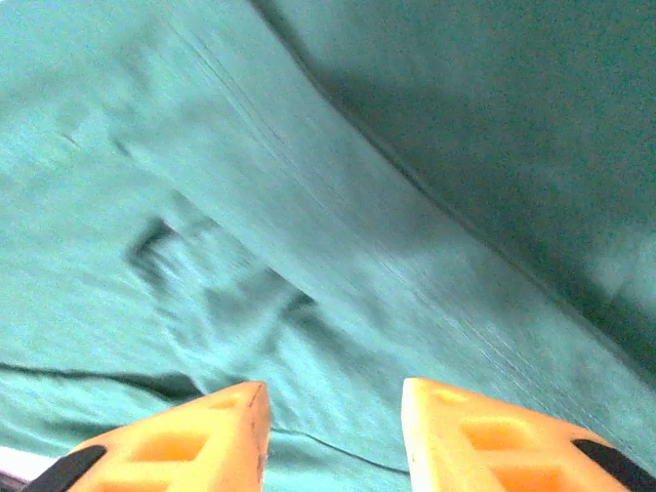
### Tell me which of point (45, 332) and point (315, 88) is more distant from the lens.
point (45, 332)

### Could you figure out which of point (134, 421) and point (533, 157) is farther away?
point (134, 421)

### Distance of point (510, 159) relative to point (315, 88)?
about 65mm

### From point (595, 64), how far is point (541, 163)?
about 27mm

### What is the distance between the camera and point (595, 64)?
about 100mm

